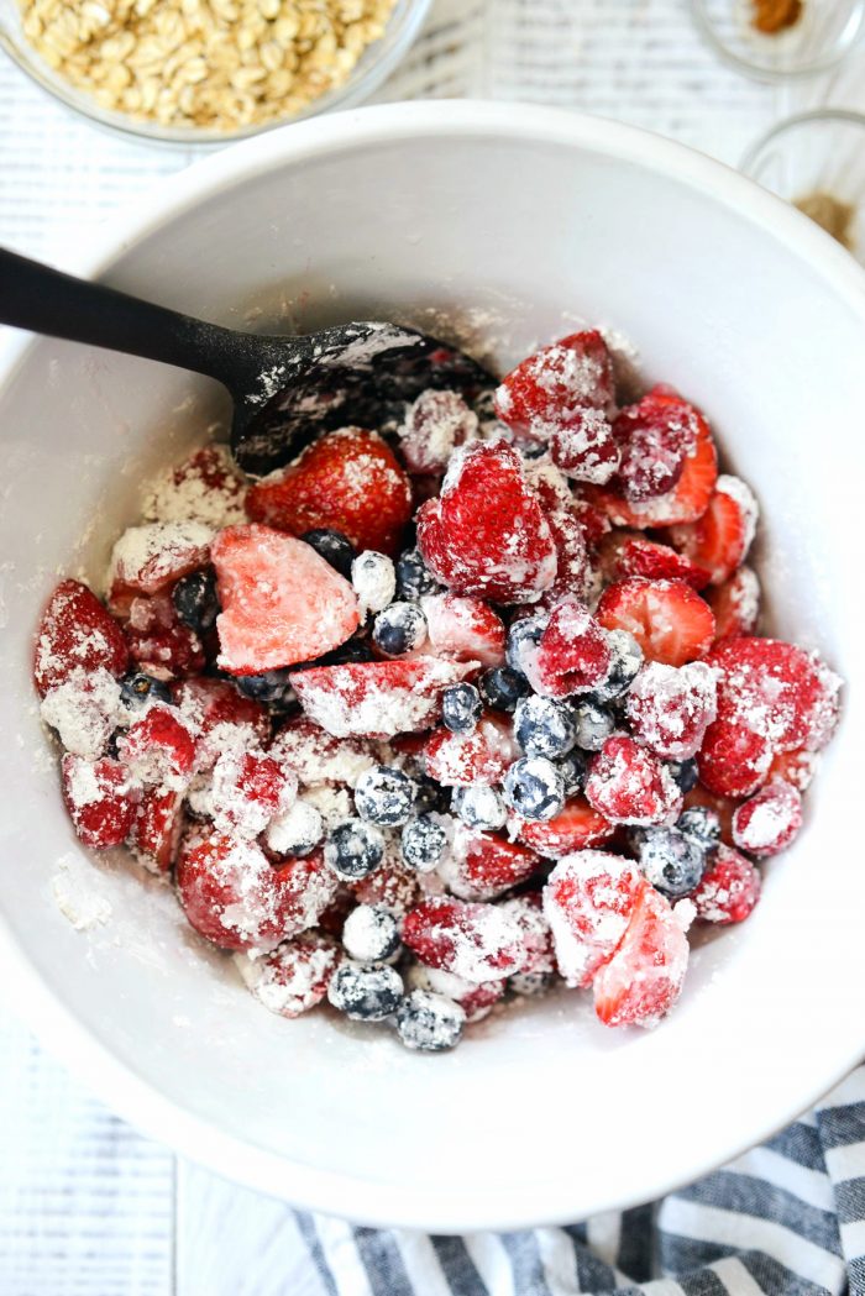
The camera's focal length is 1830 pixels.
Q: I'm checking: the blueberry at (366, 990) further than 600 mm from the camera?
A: No.
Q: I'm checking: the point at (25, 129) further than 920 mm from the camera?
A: No.
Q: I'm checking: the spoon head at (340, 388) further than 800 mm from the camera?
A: No.
